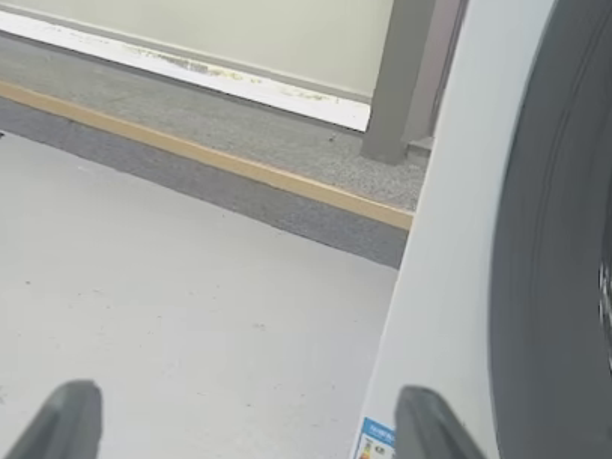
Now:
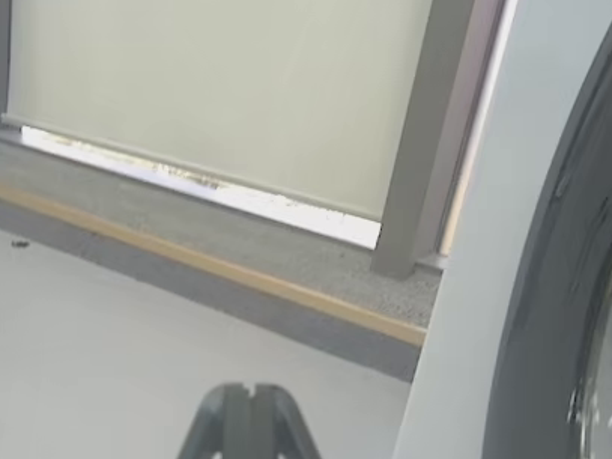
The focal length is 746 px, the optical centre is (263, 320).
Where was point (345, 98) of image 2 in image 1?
out of view
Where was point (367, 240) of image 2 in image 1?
[358, 122]
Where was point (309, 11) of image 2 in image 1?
out of view
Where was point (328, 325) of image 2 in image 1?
[316, 214]
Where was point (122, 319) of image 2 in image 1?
[103, 212]
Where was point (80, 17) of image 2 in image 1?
out of view
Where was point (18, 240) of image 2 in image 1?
out of view
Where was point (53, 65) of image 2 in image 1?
out of view
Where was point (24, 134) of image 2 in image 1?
out of view
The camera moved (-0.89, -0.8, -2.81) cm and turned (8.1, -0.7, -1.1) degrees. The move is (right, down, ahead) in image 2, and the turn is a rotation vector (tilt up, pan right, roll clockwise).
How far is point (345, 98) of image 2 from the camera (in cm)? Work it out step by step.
In image 1: out of view, so can't triangulate
Depth ≈ 160.3 cm
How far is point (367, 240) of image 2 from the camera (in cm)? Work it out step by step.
In image 1: (358, 122)
Lens distortion: small
With the camera's turn undone = (358, 122) rotated by (-8.1, 0.7, 1.1) degrees = (367, 233)
Parallax in y = 233 − 240 = -7 px, too small to triangulate
Depth ≈ 167.2 cm
